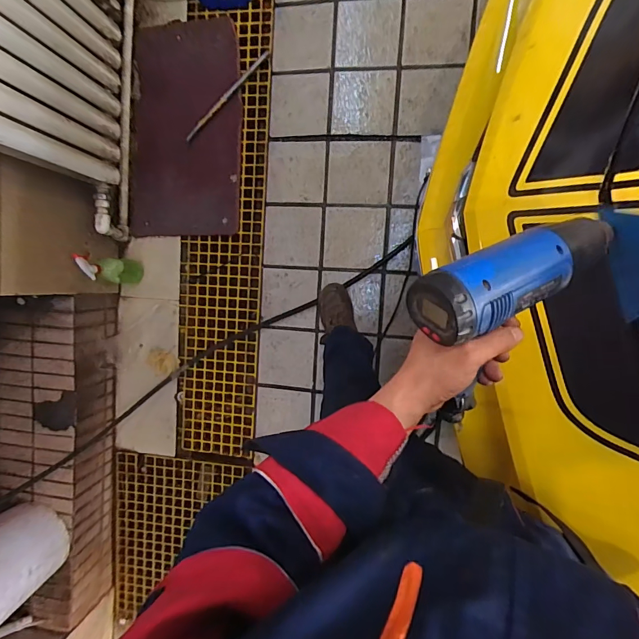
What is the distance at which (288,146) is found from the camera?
136.8 cm

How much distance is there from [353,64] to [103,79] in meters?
0.772

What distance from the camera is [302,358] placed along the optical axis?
4.733 feet

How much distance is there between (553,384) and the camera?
0.544 meters

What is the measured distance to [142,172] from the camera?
144.2 centimetres

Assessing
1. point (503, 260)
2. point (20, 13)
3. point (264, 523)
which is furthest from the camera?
point (20, 13)

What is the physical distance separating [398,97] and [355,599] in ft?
4.596

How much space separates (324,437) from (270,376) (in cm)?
113.4

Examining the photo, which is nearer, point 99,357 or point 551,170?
point 551,170

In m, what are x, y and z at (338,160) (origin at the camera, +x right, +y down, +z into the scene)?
(0.065, -0.531, 1.334)

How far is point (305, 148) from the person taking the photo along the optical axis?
4.447ft

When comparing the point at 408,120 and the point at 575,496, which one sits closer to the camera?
the point at 575,496

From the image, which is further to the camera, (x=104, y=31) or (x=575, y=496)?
(x=104, y=31)

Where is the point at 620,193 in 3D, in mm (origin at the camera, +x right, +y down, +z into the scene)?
(339, -142, 452)

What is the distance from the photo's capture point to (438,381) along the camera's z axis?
389 millimetres

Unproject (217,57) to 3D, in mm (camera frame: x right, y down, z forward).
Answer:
(-348, -898, 1375)

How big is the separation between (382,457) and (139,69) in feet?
5.270

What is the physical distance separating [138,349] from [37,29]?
0.985m

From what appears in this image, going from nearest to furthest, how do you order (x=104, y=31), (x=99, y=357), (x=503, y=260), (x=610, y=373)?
(x=503, y=260), (x=610, y=373), (x=104, y=31), (x=99, y=357)

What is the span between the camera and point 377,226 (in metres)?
1.334

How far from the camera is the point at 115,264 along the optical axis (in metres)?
1.344

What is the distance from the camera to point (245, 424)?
150.7cm

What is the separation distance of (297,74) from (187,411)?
1.279m
